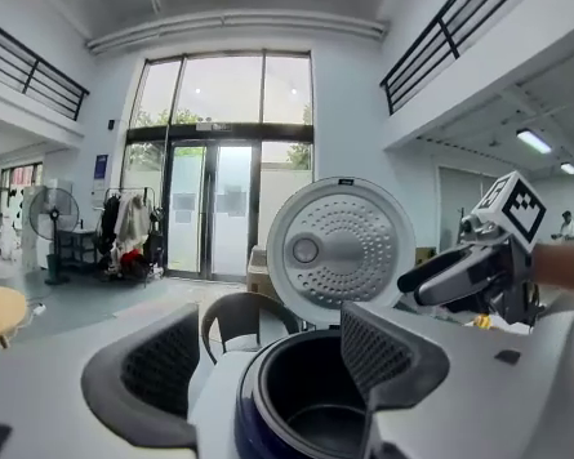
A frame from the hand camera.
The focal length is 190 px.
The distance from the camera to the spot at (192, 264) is 13.4 ft.
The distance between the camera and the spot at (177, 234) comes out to 13.2 ft.
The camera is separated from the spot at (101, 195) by 11.4 ft.
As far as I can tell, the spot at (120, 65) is 10.5 ft from the camera.
